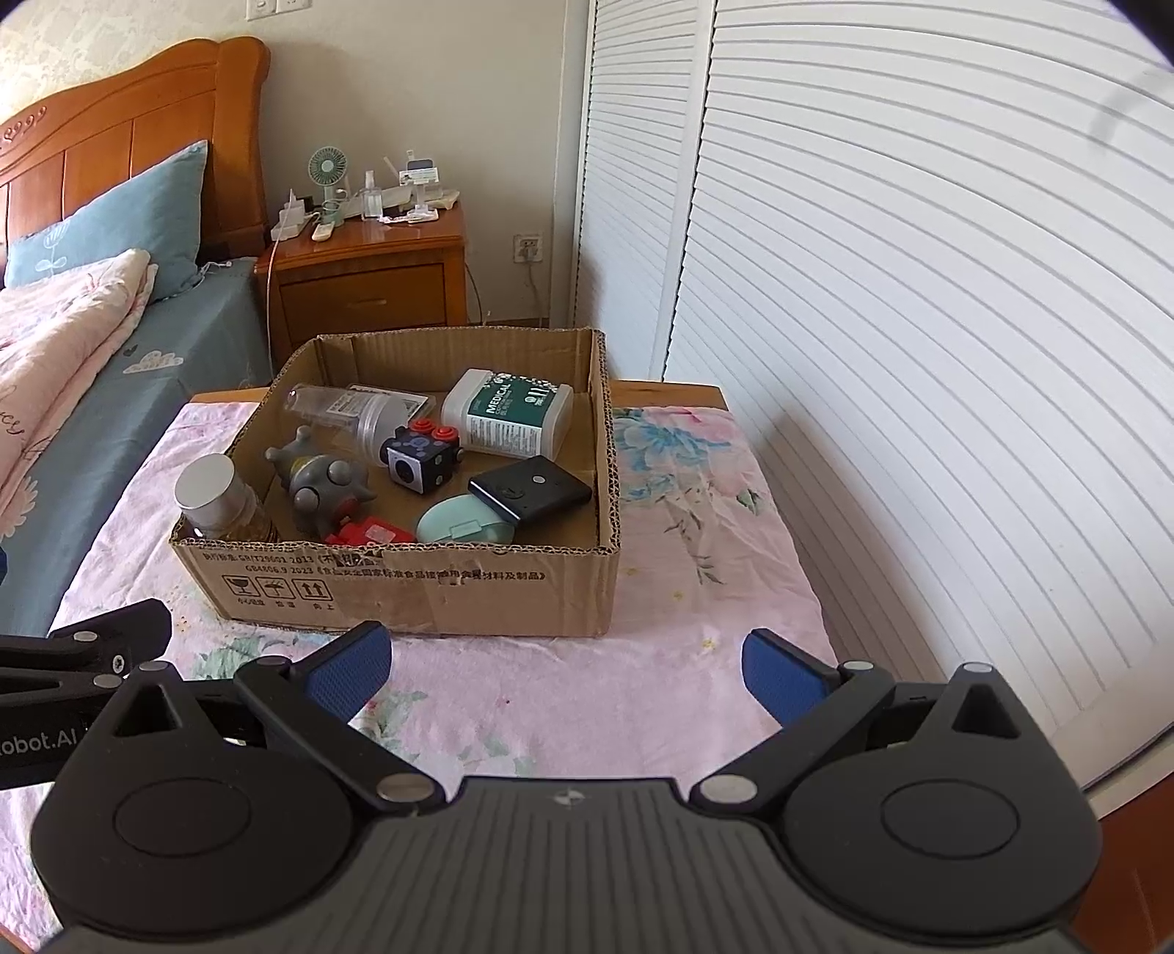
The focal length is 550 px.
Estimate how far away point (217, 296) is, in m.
0.900
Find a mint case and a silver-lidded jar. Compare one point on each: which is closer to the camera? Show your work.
Mint case: pixel (463, 521), depth: about 32.4 cm
Silver-lidded jar: pixel (213, 494), depth: about 24.2 cm
Comparison: 24.2 < 32.4
Answer: silver-lidded jar
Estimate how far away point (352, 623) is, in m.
0.296
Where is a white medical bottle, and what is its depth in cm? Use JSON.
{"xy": [511, 413], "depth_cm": 37.2}
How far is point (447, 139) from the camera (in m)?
1.199
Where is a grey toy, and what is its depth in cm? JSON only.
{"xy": [323, 481], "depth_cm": 32.2}
